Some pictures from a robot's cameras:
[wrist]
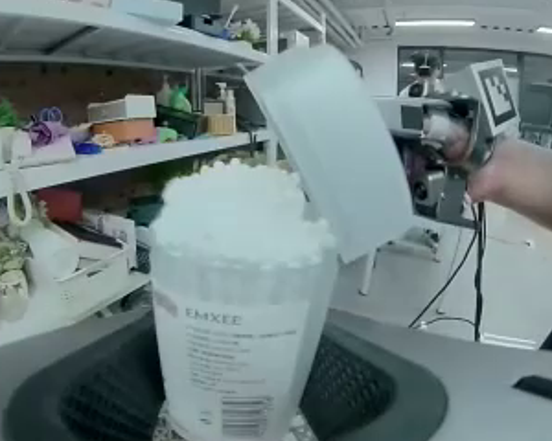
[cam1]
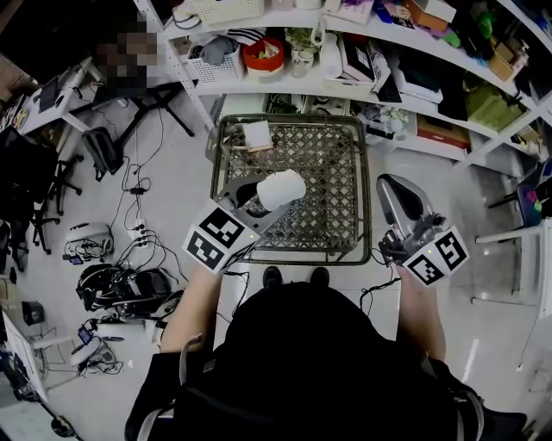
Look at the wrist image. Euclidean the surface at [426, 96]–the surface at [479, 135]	7.0cm
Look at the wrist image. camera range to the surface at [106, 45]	77.7cm
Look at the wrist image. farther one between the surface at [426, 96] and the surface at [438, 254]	The surface at [438, 254]
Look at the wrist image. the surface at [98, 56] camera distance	95.1cm
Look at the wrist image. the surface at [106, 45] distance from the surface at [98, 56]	25.9cm
